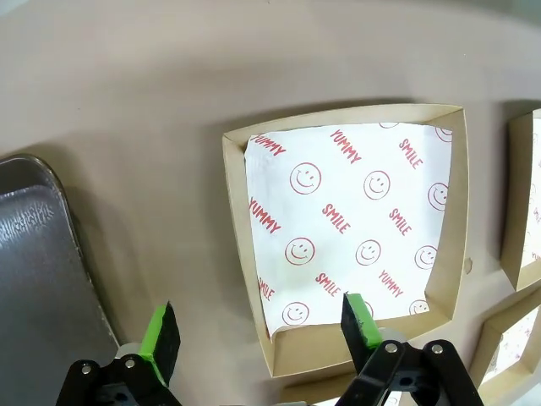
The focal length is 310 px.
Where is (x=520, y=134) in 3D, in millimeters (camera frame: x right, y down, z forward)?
(194, -56, 170)

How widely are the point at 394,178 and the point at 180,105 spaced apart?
13.4 cm

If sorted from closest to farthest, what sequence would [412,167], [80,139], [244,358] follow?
[80,139] < [412,167] < [244,358]

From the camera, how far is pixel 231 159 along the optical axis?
0.154m

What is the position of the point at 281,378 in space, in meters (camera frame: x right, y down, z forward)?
(0.012, 0.132, 0.214)

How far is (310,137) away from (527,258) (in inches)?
9.71

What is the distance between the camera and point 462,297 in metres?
0.221

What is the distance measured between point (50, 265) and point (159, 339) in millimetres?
120

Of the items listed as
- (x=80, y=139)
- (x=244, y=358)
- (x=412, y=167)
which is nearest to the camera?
(x=80, y=139)

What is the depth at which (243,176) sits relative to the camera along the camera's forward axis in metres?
0.166

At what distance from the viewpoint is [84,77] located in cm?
14.3

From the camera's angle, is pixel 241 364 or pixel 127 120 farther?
pixel 241 364

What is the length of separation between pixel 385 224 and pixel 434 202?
3.8 centimetres

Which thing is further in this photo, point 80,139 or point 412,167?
point 412,167

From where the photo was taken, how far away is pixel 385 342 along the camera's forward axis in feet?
0.321

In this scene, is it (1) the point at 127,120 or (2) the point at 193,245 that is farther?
(2) the point at 193,245

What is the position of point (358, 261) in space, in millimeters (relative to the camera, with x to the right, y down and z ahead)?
(62, 35, 194)

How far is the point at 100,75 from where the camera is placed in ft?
0.473

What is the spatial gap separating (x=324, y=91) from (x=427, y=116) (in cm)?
6.5

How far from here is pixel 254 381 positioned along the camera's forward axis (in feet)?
0.694

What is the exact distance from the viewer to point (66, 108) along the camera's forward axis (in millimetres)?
146

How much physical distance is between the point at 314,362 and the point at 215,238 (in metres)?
0.101

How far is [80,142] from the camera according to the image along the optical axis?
15.2 centimetres
